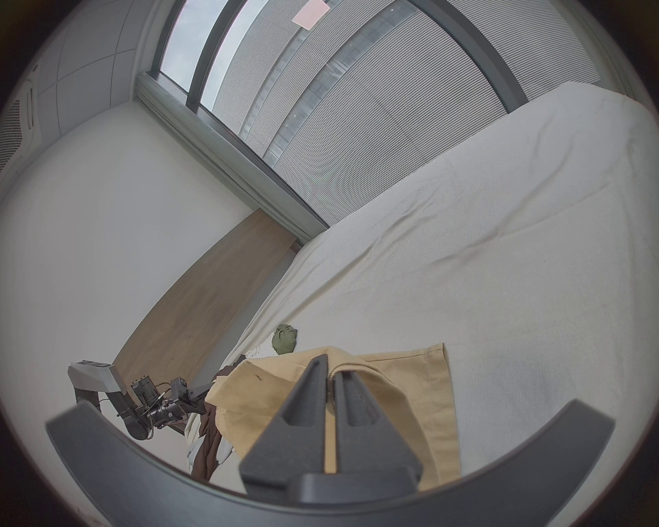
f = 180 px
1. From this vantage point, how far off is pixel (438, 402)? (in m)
Close to 0.13 m.
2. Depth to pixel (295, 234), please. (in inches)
Roughly 54 in from the viewpoint.
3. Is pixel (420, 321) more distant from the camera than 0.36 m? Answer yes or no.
No
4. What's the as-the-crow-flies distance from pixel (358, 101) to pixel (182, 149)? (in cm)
Just about 144 cm.
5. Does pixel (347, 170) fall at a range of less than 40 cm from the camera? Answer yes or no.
No
